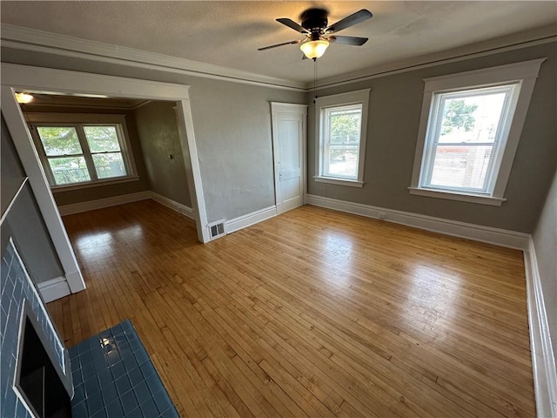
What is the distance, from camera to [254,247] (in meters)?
3.40

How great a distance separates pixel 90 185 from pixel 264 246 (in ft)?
16.2

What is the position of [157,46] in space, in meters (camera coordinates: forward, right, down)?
(2.45, -1.33, -1.78)

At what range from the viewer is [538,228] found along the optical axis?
2.65 m

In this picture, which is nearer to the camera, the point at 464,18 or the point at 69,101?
the point at 464,18

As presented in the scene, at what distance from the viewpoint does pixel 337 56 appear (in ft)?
9.80

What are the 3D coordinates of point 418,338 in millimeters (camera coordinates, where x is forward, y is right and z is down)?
(1810, 1137, 1052)

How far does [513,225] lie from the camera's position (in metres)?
2.98

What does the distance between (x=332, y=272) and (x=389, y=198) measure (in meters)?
2.11

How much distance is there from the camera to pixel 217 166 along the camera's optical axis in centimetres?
357

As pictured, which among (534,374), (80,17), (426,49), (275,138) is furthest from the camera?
(275,138)

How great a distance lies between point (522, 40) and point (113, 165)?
783 centimetres

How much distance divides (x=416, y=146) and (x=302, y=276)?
9.00 feet

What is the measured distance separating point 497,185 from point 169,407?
425 centimetres

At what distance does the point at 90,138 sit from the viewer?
5.35 meters

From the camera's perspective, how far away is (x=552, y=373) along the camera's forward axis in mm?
1328

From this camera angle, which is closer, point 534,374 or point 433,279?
point 534,374

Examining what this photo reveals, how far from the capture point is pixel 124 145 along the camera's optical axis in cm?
587

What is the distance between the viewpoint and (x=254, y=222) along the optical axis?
4320 mm

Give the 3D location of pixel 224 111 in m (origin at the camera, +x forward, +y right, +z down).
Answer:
(3.50, -0.84, -1.54)

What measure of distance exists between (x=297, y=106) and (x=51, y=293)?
15.2ft

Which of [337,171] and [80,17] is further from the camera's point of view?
[337,171]

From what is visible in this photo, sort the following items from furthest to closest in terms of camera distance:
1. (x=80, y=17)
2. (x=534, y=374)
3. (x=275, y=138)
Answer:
(x=275, y=138), (x=80, y=17), (x=534, y=374)
